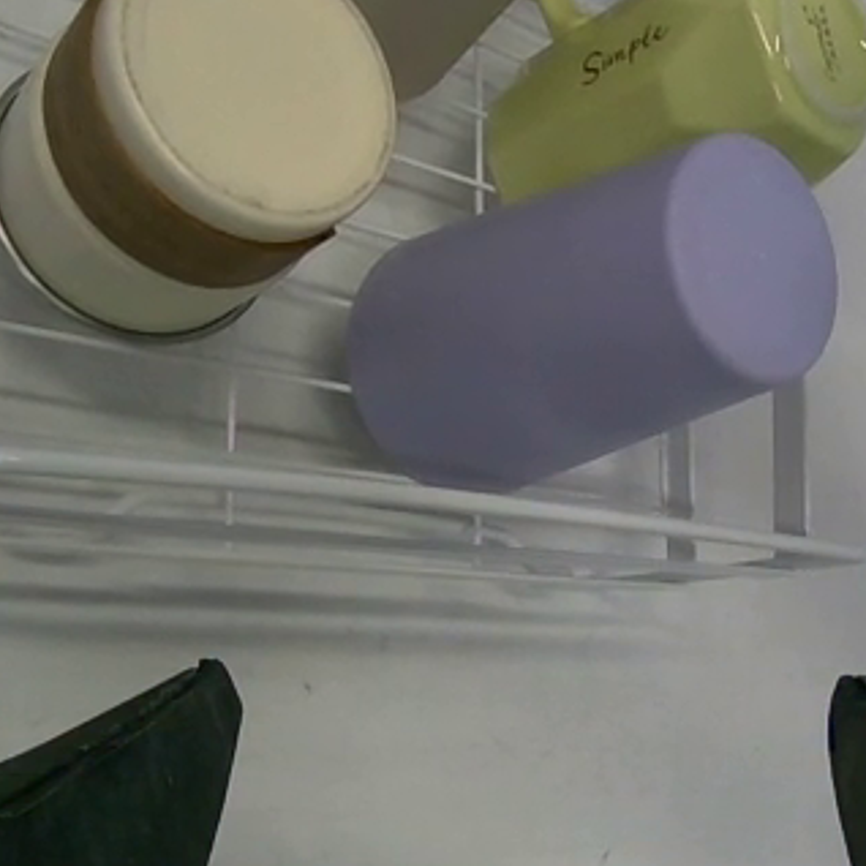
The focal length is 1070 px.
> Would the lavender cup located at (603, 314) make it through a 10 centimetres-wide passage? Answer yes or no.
yes
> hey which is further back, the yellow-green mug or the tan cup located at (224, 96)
the yellow-green mug
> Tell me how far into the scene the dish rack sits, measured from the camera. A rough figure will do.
22 centimetres
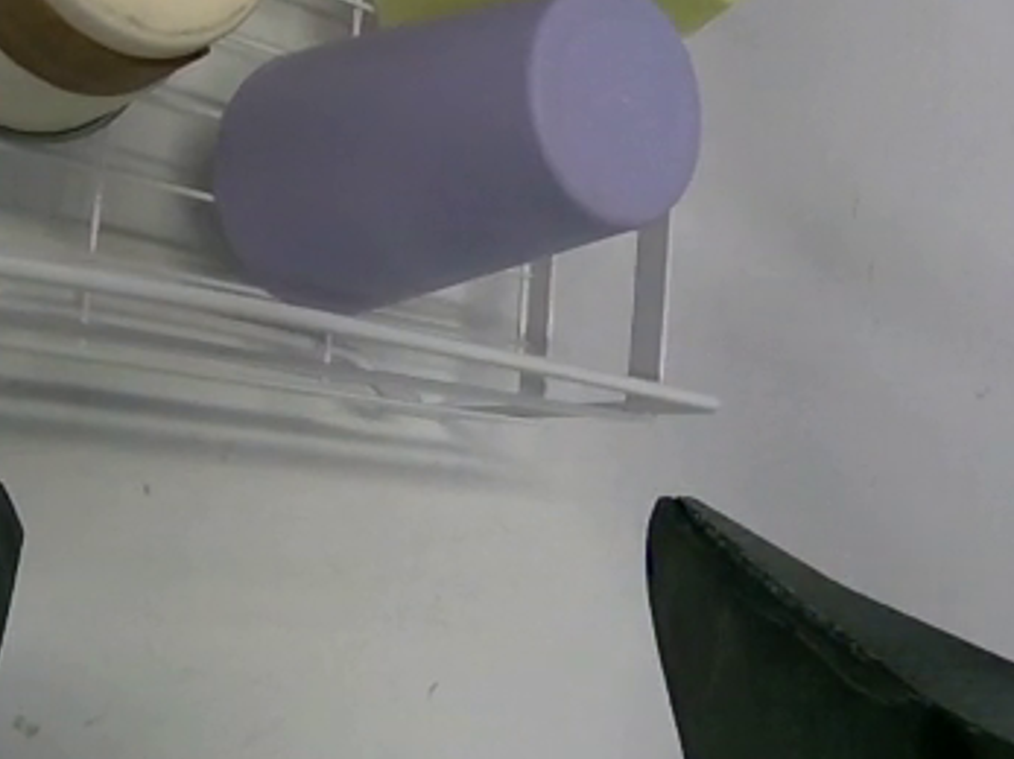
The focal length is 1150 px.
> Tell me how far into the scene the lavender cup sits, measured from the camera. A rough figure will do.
28 centimetres
